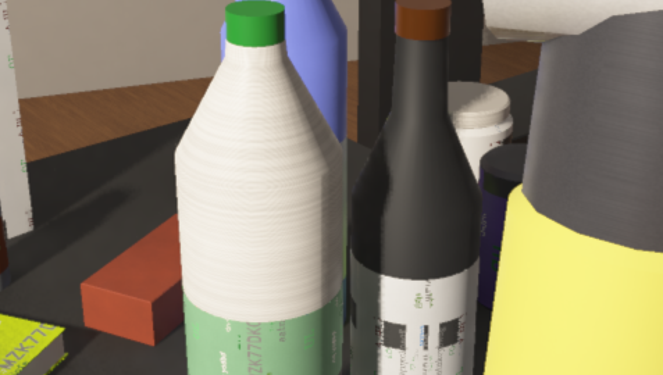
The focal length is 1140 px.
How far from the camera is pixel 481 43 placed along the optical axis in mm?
2896

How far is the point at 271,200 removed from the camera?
1.855 feet

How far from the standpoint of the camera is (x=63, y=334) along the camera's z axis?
869mm

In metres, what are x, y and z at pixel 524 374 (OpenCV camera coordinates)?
(0.041, 0.040, 0.243)

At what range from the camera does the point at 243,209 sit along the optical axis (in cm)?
56.7

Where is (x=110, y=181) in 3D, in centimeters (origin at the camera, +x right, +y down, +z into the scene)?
(-21.5, -0.6, 111.2)

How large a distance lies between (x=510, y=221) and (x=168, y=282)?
25.17 inches

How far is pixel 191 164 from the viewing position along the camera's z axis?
1.889ft

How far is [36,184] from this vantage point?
1.107 metres

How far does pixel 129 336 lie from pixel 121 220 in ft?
0.657

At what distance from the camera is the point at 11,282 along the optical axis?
36.92 inches

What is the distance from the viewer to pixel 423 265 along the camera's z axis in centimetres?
63.9

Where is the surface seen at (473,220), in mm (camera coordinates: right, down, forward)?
(80, 18, 644)

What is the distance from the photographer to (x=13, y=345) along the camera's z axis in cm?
81.4
